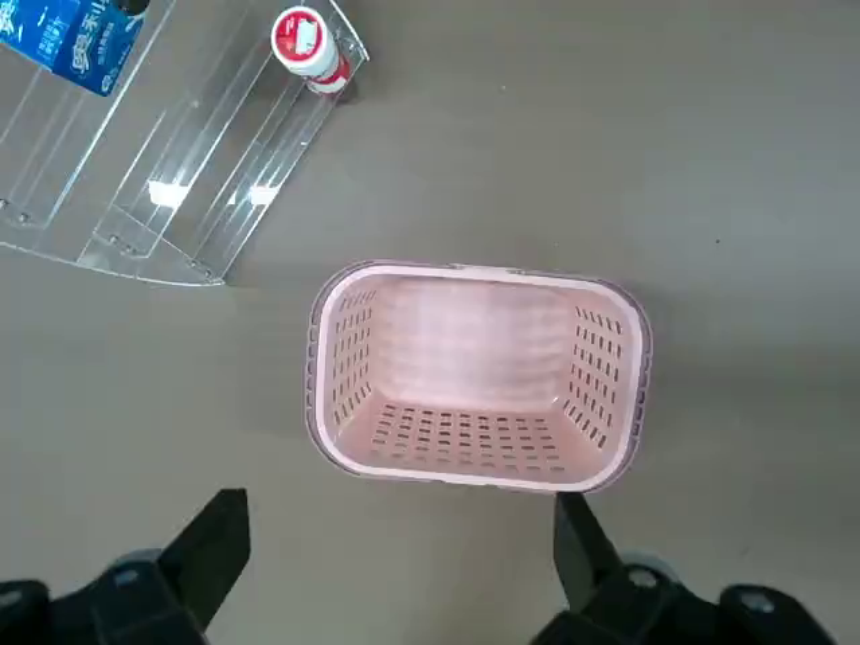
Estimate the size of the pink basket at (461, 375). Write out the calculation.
Real size ≈ 29.7 cm
Edges: (309, 362), (645, 390)
Size in pixels = √((645 − 309)² + (390 − 362)²) = 337 px
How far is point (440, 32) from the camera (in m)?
0.579
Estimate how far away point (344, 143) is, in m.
0.602
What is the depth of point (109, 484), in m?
0.681
